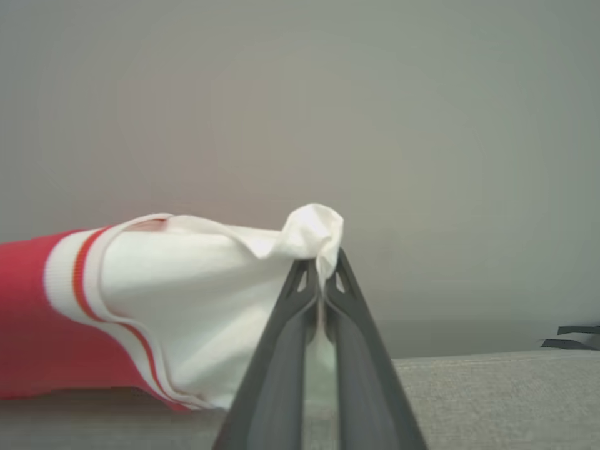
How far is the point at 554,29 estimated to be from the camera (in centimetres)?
19.5

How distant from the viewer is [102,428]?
0.207 meters

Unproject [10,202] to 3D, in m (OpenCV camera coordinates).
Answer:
(-0.297, -0.023, 0.313)

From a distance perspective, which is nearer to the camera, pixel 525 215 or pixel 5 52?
pixel 5 52

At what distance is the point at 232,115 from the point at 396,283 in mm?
249

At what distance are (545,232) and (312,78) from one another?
271 millimetres

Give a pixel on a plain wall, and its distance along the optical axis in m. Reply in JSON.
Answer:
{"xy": [311, 94], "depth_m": 0.236}

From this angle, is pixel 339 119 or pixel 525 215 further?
pixel 525 215

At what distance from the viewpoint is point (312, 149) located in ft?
0.860

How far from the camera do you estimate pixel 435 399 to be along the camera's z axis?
0.204 metres

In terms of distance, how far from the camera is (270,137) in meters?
0.259

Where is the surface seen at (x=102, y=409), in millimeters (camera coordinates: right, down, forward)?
(-142, 133, 220)

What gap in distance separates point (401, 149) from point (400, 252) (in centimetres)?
11.6

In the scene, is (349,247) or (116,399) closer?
(116,399)

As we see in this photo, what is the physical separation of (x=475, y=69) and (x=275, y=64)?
0.146 meters

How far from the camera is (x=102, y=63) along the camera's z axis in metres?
0.235

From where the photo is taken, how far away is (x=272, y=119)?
0.250 metres

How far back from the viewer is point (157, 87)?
0.243 meters
